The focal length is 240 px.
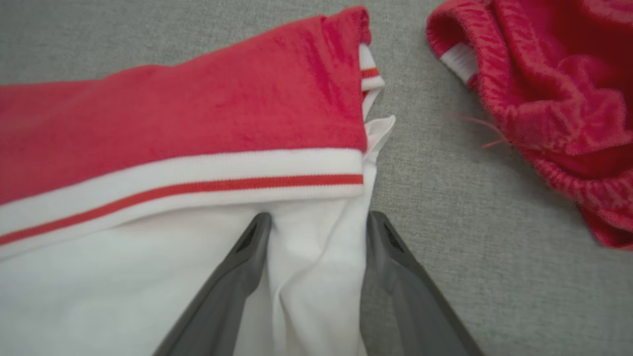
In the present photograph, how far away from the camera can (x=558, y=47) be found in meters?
0.085

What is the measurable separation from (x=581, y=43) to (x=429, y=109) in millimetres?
54

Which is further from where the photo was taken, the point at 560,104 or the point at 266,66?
the point at 266,66

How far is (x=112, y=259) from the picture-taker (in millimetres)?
91

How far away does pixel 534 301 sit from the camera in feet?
0.297

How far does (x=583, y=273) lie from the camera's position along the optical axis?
0.304 feet

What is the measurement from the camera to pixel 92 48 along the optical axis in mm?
108

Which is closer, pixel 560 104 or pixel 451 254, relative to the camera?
pixel 560 104

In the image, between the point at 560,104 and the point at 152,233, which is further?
the point at 152,233

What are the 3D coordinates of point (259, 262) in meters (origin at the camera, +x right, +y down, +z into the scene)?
(-0.019, 0.030, 0.083)

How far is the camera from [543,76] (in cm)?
7.2

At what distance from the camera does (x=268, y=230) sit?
0.300 ft

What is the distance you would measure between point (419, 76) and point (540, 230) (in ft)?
0.268

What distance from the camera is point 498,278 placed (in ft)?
0.301

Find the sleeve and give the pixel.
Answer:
[306,277]

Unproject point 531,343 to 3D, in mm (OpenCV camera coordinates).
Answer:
(83, 64, 88)

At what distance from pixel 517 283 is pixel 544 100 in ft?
0.225

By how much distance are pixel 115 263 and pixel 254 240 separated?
58 mm
